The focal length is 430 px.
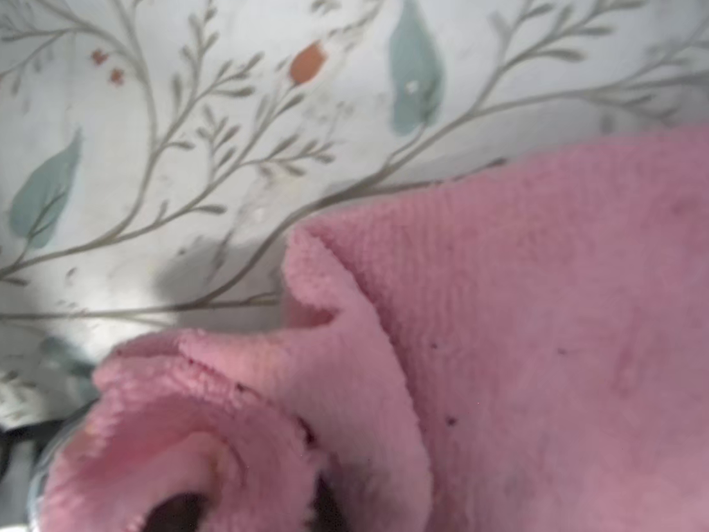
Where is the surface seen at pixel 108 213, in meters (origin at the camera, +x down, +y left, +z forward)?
(-0.012, 0.063, 0.099)

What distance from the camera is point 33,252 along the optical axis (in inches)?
3.90

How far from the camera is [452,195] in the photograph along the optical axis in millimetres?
100

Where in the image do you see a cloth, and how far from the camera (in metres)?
(589, 322), 0.104 metres

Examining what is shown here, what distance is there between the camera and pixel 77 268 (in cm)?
10.0

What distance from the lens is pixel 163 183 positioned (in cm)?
10.0

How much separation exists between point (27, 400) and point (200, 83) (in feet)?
0.303

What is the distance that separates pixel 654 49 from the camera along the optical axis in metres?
0.105

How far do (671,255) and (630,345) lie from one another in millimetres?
18

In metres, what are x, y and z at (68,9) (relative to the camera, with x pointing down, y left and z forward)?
(-0.061, 0.072, 0.092)

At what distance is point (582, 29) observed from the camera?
4.08 inches

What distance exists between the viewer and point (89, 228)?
0.326 feet

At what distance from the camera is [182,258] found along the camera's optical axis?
10.2 cm

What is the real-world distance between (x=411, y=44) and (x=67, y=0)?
0.282 ft

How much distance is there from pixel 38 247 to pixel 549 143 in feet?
0.414
